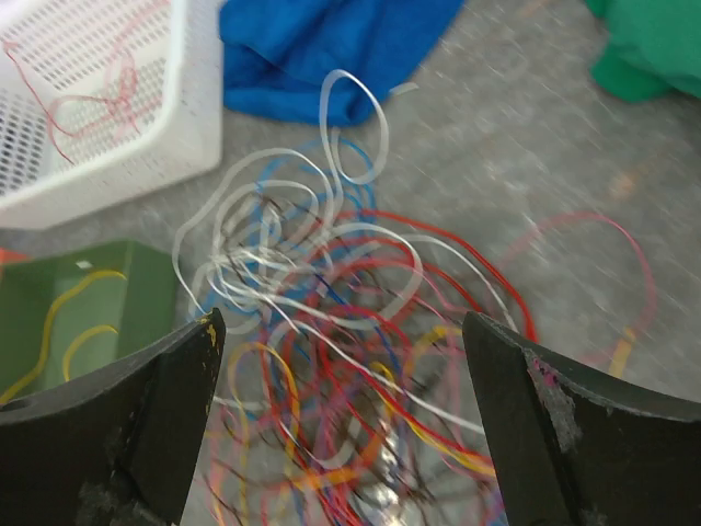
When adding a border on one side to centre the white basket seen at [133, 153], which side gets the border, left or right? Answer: left
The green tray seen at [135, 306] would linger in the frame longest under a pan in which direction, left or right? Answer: left
